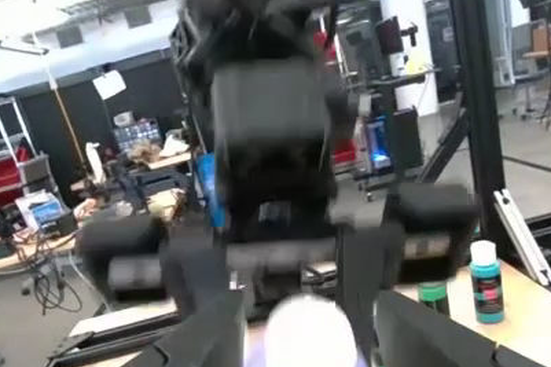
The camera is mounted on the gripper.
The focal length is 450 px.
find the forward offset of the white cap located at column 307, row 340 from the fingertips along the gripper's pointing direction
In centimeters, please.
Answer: 2.1 centimeters
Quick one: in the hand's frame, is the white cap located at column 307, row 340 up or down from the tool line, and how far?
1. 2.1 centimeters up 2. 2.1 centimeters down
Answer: 2
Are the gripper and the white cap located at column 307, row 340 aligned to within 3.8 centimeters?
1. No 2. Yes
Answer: 2
